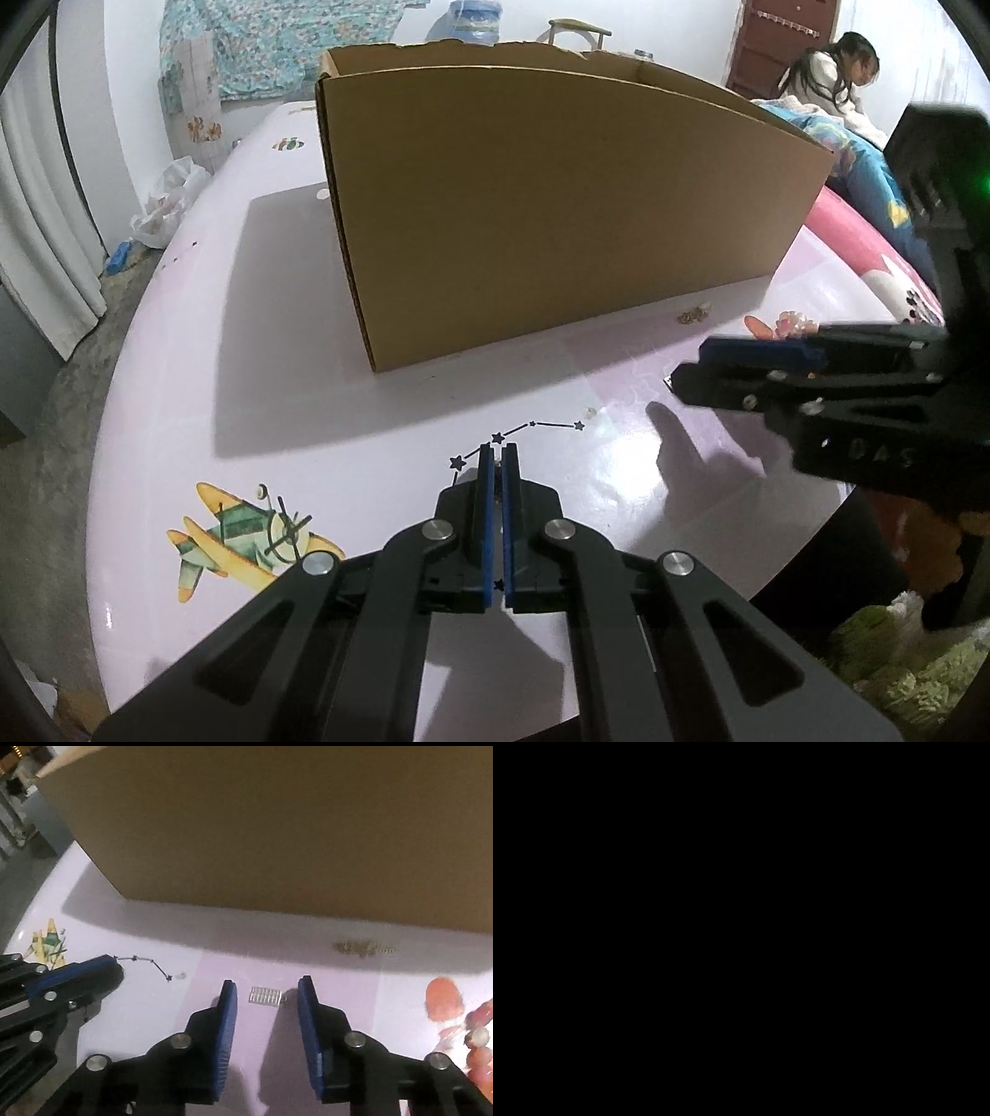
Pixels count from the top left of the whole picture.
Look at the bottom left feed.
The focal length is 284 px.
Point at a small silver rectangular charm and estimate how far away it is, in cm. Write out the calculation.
Position in the image: (266, 995)
Edge pixels: (249, 994), (285, 999)
Apparent size = √((285 − 249)² + (999 − 994)²) = 36 px
Real size ≈ 1.7 cm
Depth = focal length × real size ÷ apparent size = 284 × 1.7 ÷ 36 = 13.4 cm
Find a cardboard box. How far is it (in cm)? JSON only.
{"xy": [337, 799], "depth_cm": 8.2}
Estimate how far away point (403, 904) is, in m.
0.121
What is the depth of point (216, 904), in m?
0.164
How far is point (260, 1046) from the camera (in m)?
0.119
